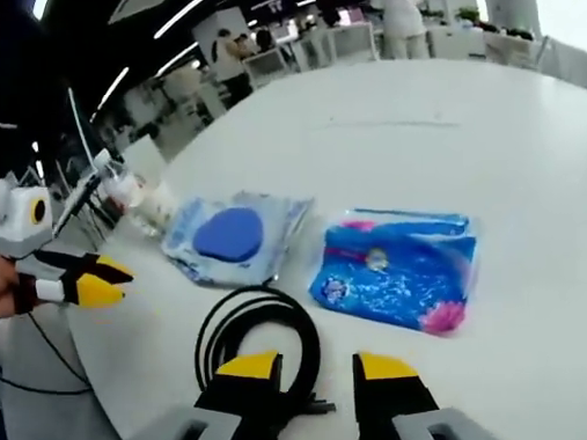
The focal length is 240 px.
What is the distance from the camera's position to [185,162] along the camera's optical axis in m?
0.603

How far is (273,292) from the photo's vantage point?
0.657ft

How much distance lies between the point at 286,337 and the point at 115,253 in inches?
17.83

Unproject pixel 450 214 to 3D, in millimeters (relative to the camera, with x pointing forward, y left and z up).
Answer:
(199, -149, 7)

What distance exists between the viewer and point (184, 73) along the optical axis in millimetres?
3589

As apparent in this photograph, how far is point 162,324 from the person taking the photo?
0.238 metres

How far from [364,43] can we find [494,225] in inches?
69.72

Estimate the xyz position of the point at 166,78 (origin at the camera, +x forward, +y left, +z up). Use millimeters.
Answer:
(3618, 2447, 2714)

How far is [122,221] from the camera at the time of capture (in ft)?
1.736

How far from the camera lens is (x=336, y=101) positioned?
1.702ft

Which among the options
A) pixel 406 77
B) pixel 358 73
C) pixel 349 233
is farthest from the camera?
pixel 358 73

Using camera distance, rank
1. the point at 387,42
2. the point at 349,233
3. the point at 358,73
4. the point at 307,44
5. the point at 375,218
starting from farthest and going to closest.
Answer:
1. the point at 307,44
2. the point at 387,42
3. the point at 358,73
4. the point at 375,218
5. the point at 349,233

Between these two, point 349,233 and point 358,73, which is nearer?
point 349,233

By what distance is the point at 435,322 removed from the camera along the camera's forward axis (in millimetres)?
142

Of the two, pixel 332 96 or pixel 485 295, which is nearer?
pixel 485 295

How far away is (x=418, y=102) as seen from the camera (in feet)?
1.299

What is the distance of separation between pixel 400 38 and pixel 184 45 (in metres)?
3.662

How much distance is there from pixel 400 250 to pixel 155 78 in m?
5.223

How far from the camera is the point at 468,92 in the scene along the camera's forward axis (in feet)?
1.249

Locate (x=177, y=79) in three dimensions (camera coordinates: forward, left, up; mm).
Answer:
(3643, 2184, 2636)

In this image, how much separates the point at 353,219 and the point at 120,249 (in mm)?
466

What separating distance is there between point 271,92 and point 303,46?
3207mm
